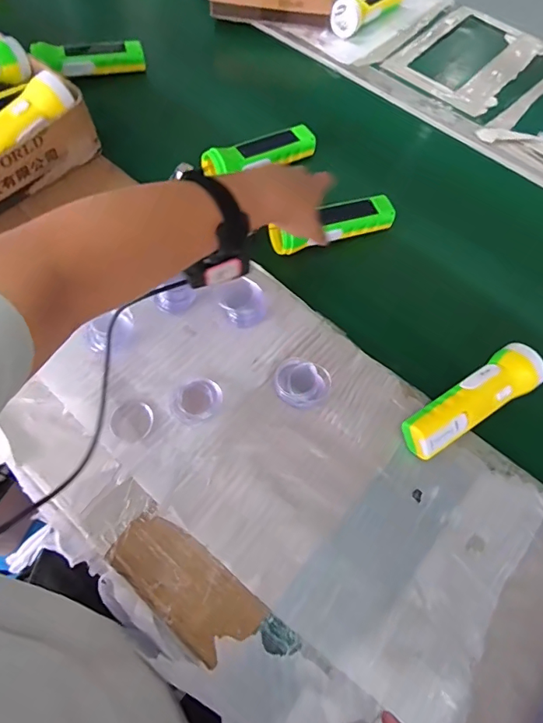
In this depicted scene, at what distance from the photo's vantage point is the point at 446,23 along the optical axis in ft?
2.637

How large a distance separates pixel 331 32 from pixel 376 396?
2.157 feet

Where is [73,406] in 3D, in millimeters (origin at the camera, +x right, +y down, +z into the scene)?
(-209, 47, 477)

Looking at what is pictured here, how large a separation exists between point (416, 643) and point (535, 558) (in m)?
0.143

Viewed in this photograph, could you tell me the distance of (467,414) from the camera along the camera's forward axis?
1.503 feet

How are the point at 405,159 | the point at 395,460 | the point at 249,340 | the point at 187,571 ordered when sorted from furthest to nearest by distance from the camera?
the point at 405,159
the point at 249,340
the point at 395,460
the point at 187,571

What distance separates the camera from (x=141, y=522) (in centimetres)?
42.9

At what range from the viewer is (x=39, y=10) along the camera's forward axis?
1.073 meters

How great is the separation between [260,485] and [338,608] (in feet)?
0.426

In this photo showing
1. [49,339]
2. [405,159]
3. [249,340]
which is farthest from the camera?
[405,159]

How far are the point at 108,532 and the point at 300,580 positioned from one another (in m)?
0.186

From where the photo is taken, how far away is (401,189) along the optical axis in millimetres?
723

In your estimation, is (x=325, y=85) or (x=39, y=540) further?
(x=325, y=85)

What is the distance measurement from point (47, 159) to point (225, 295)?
11.65 inches

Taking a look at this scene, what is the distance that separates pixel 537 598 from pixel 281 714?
0.253 metres

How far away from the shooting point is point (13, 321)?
252mm

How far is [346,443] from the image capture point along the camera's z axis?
0.472 m

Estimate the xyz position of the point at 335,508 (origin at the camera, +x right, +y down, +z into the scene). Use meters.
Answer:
(0.063, 0.145, 0.446)

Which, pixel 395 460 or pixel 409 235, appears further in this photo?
pixel 409 235

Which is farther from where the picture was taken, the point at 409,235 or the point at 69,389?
the point at 409,235

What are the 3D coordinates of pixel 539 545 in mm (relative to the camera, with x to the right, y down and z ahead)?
(260, 179, 440)

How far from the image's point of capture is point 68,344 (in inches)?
19.29

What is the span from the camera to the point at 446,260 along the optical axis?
74.1cm
